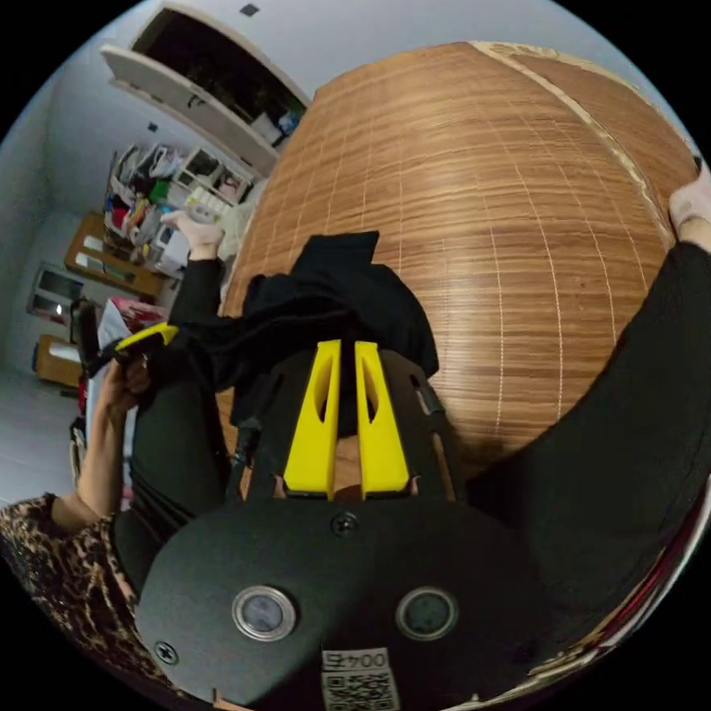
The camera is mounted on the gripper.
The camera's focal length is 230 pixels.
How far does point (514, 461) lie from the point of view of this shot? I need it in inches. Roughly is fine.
Point (514, 461) sits about 8 in away.
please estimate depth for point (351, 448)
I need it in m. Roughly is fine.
Looks like 0.29 m.
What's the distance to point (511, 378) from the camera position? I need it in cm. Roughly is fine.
Estimated at 22 cm.
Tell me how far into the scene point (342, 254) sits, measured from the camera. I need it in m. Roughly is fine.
Close to 0.37 m.
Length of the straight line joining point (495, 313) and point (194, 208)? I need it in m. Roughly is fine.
About 3.20 m.
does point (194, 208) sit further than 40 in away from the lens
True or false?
True.
